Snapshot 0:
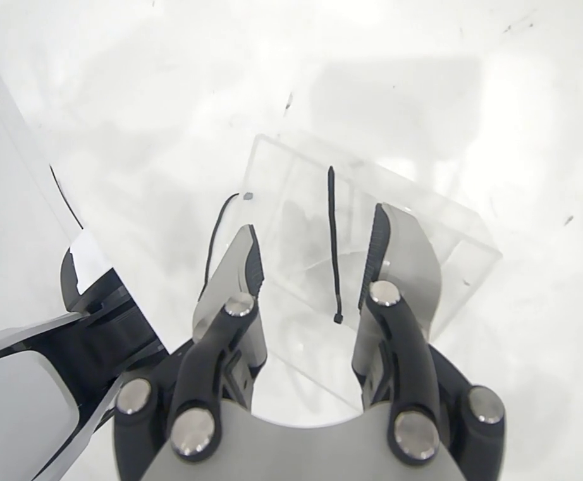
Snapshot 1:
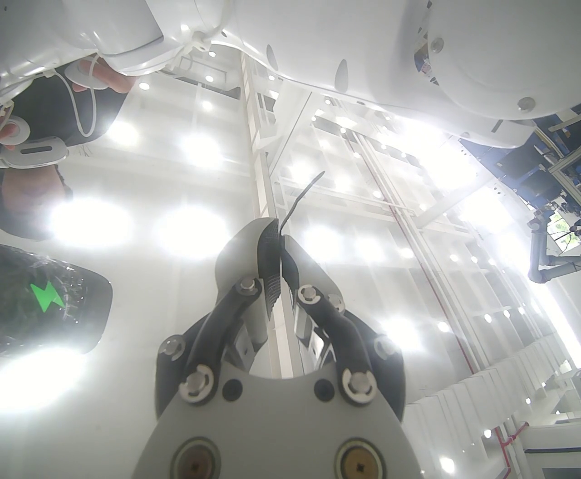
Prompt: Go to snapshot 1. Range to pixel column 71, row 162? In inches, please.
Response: 118.2 in

